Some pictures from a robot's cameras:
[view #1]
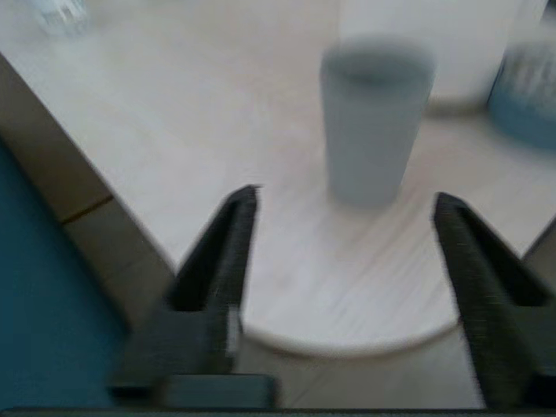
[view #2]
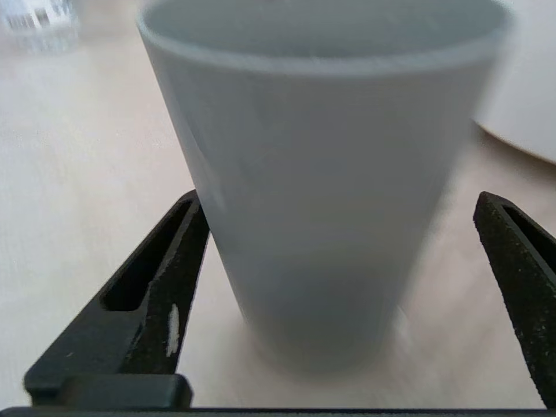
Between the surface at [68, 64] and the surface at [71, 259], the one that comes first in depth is the surface at [71, 259].
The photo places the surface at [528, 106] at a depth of 20 cm.
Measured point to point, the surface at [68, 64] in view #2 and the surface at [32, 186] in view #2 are 22 cm apart.
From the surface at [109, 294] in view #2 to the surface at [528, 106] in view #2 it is 22 cm.
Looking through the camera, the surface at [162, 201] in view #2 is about 22 cm away.
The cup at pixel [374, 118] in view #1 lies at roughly 24 cm from the camera.
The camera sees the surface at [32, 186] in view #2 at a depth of 24 cm.
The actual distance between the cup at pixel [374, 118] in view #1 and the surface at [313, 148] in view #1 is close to 13 cm.
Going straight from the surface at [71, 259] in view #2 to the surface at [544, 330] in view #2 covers 19 cm.
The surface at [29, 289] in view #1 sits 63 cm from the camera.
